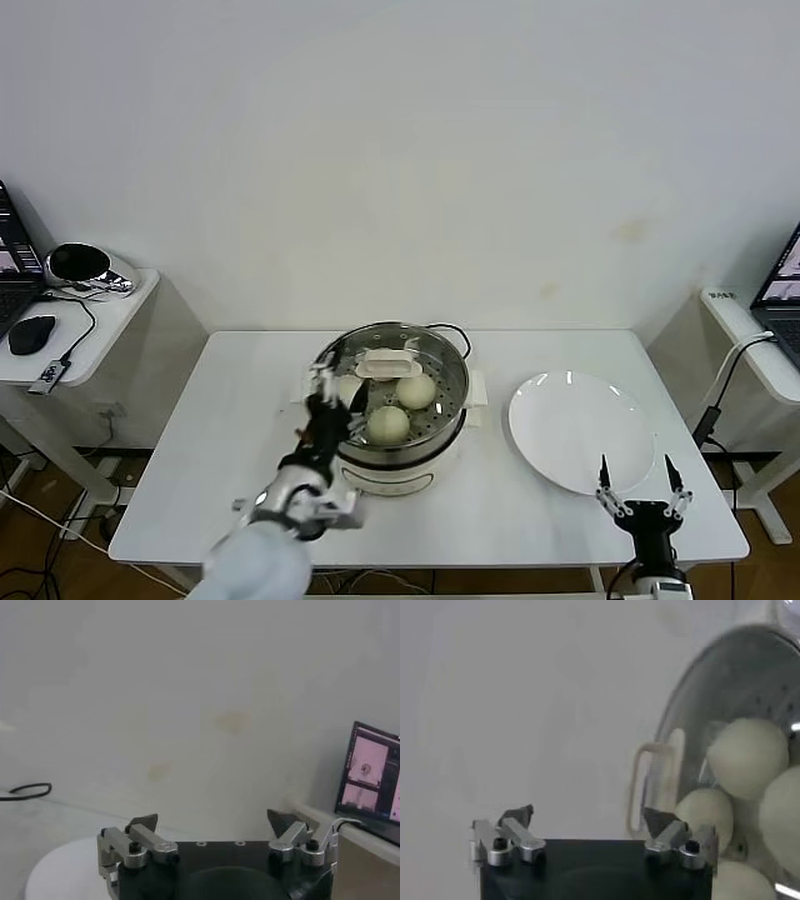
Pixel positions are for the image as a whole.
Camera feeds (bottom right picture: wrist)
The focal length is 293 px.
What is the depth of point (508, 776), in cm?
61.5
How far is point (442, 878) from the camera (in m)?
0.58
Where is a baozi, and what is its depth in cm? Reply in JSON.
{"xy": [749, 755], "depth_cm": 24.9}
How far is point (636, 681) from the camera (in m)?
0.64
